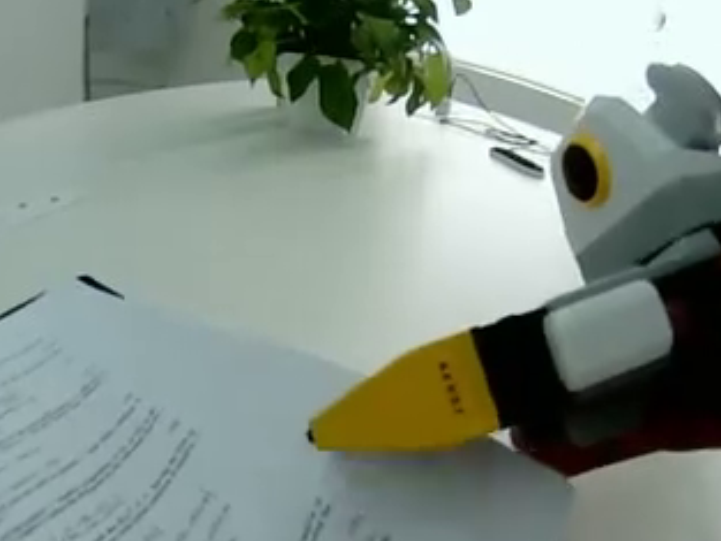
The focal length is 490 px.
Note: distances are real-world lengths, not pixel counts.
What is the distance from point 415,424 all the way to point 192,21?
3.079m

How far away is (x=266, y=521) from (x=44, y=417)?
110mm

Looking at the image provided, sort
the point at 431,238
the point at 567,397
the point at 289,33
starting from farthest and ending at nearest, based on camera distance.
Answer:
1. the point at 289,33
2. the point at 431,238
3. the point at 567,397

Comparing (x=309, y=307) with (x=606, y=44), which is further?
(x=606, y=44)

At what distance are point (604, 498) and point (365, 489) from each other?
12.8cm

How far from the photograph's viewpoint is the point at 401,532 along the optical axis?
0.506 feet

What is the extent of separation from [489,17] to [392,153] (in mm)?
1793

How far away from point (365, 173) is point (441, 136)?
40.5 cm

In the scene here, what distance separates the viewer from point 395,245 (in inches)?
16.08

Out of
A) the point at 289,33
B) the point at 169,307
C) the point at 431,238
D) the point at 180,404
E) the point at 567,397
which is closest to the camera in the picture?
the point at 567,397

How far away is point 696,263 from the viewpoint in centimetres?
11.9

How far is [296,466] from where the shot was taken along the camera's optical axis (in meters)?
0.176

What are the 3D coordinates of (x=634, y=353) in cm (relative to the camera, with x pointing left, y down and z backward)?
(-6.9, 1.7, -10.6)

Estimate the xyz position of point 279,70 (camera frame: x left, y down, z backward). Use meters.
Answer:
(0.110, -0.302, -0.673)

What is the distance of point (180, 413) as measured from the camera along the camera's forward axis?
0.191 meters

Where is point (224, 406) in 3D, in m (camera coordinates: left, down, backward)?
(0.059, 0.058, -0.200)

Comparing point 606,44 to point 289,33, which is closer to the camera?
point 289,33

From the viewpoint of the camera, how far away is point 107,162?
1.724 ft

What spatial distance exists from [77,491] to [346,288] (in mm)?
218

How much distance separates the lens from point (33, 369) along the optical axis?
0.646 feet

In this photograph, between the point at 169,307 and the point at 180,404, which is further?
the point at 169,307

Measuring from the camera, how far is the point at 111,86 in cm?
296.0

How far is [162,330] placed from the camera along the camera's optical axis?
0.245 m
